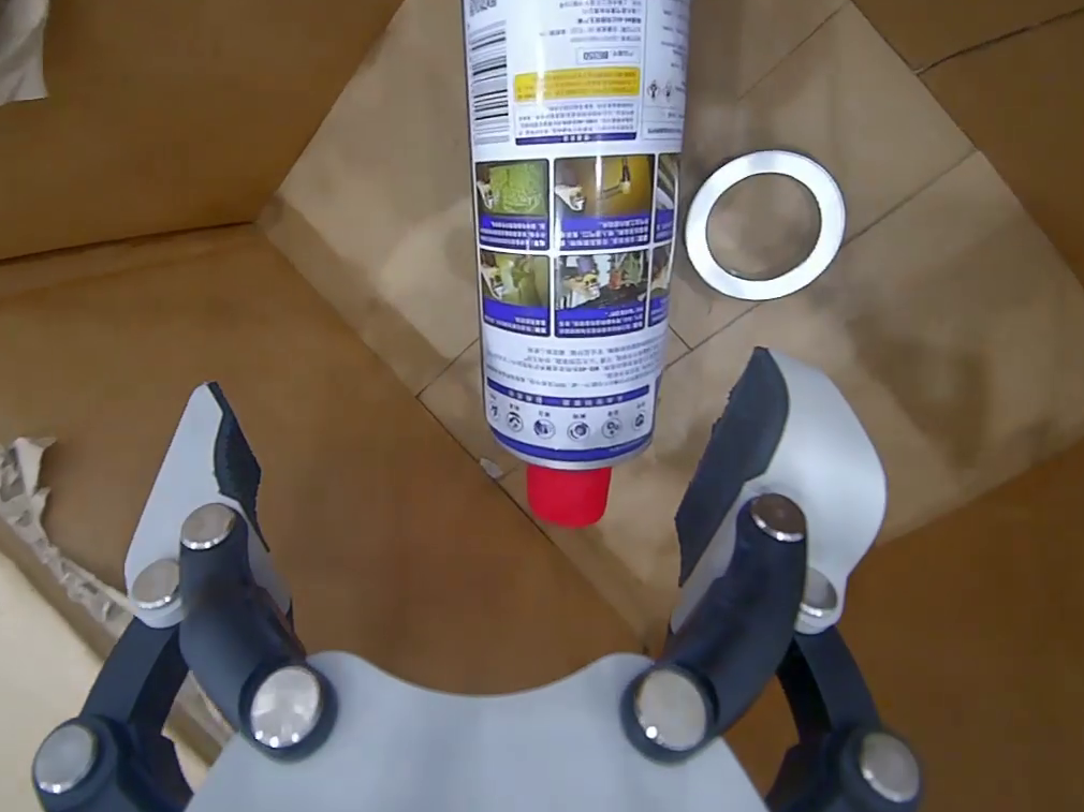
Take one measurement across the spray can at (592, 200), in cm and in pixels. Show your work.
Actual size ≈ 6.1 cm
Edge pixels: (473, 200), (676, 200)
Size in the image = 676 - 473 = 203 px
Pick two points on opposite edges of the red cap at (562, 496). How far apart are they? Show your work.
Actual size ≈ 3.1 cm
Edge pixels: (528, 496), (607, 497)
Size in the image = √((607 - 528)² + (497 - 496)²) = 79 px
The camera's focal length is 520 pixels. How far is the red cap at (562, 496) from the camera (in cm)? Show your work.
Depth = focal length · actual size / size in the image = 520 · 3.1 / 79 = 20.4 cm
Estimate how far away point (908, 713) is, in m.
0.154
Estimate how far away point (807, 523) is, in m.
0.074
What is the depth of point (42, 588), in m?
0.115
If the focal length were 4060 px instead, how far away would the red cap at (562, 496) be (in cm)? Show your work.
Depth = focal length · actual size / size in the image = 4060 · 3.1 / 79 = 159.3 cm
